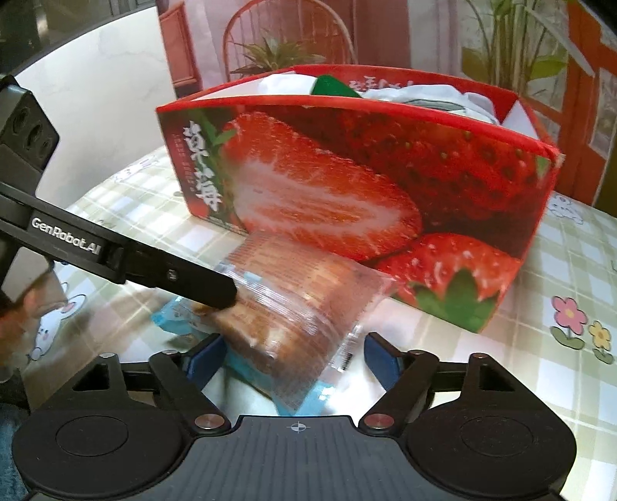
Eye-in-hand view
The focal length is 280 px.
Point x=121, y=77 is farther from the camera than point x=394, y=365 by 70.8cm.
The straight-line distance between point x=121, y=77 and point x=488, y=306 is 131.1cm.
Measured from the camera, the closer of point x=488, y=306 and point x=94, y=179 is point x=488, y=306.
